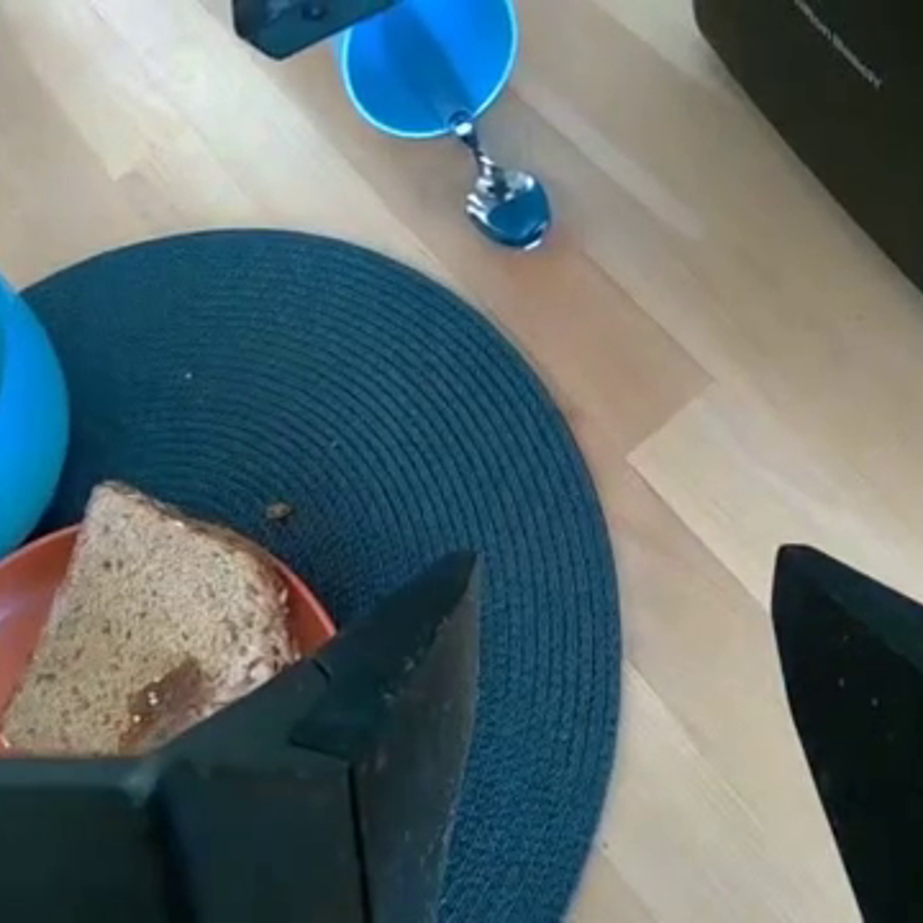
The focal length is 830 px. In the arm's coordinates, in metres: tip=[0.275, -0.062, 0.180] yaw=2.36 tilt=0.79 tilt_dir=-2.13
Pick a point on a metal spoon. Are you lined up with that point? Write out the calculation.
Metal spoon: at (506, 203)
Spot straight below the gripper: (688, 730)
Error right in the image ≈ -0.060 m
Error up in the image ≈ 0.211 m
Image right, in the arm's axes = (cos(yaw), sin(yaw)) = (cos(2.36), sin(2.36)) = (-0.710, 0.704)
Image up, in the arm's axes = (-sin(yaw), cos(yaw)) = (-0.704, -0.710)
Move = error right × image right + error up × image up = -0.060 × (-0.710, 0.704) + 0.211 × (-0.704, -0.710) = (-0.106, -0.192) m
Goal = tip + move = (0.275, -0.062) + (-0.106, -0.192) = (0.169, -0.254) m
Length of the move = √((-0.106)² + (-0.192)²) = 0.219 m
Lined up (within 0.02 m)? 0.219 ≥ 0.02, so no
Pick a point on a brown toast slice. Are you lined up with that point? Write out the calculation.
Brown toast slice: at (165, 642)
Spot straight below the gripper: (688, 730)
Error right in the image ≈ -0.175 m
Error up in the image ≈ 0.028 m
Image right, in the arm's axes = (cos(yaw), sin(yaw)) = (cos(2.36), sin(2.36)) = (-0.710, 0.704)
Image up, in the arm's axes = (-sin(yaw), cos(yaw)) = (-0.704, -0.710)
Move = error right × image right + error up × image up = -0.175 × (-0.710, 0.704) + 0.028 × (-0.704, -0.710) = (0.105, -0.143) m
Goal = tip + move = (0.275, -0.062) + (0.105, -0.143) = (0.380, -0.205) m
Length of the move = √(0.105² + (-0.143)²) = 0.177 m
Lined up (within 0.02 m)? 0.177 ≥ 0.02, so no
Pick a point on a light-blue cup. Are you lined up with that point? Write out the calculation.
Light-blue cup: at (426, 60)
Spot straight below the gripper: (688, 730)
Error right in the image ≈ -0.094 m
Error up in the image ≈ 0.285 m
Image right, in the arm's axes = (cos(yaw), sin(yaw)) = (cos(2.36), sin(2.36)) = (-0.710, 0.704)
Image up, in the arm's axes = (-sin(yaw), cos(yaw)) = (-0.704, -0.710)
Move = error right × image right + error up × image up = -0.094 × (-0.710, 0.704) + 0.285 × (-0.704, -0.710) = (-0.134, -0.269) m
Goal = tip + move = (0.275, -0.062) + (-0.134, -0.269) = (0.141, -0.331) m
Length of the move = √((-0.134)² + (-0.269)²) = 0.301 m
Lined up (within 0.02 m)? 0.301 ≥ 0.02, so no
